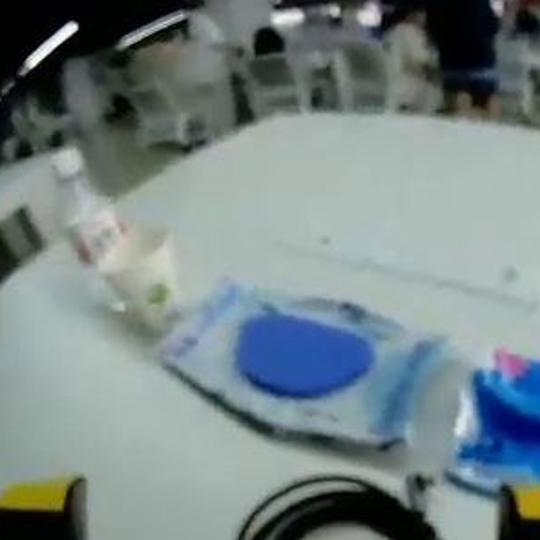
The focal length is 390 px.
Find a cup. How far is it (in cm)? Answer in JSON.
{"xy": [135, 267], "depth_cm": 30.0}
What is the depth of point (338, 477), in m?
0.199
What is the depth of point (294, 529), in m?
0.186
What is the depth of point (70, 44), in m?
3.569
